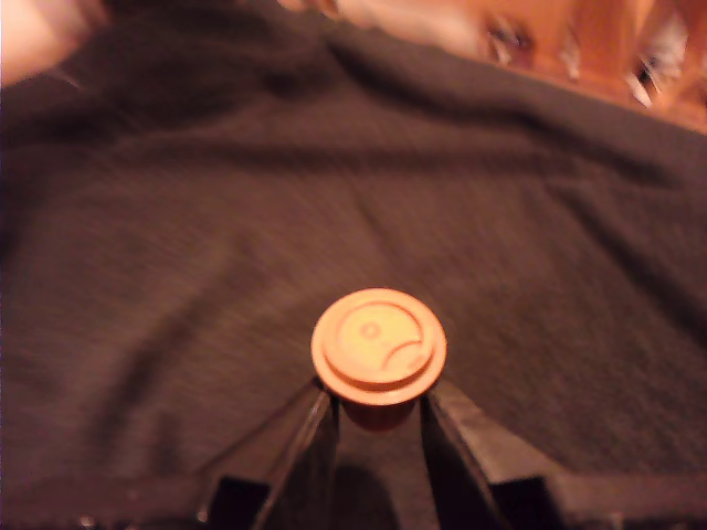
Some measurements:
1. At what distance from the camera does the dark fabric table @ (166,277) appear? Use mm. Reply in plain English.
I'd say 254 mm.
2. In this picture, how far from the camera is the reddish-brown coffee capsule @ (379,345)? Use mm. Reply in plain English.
Approximately 109 mm.
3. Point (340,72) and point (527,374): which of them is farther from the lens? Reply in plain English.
The more distant is point (340,72).
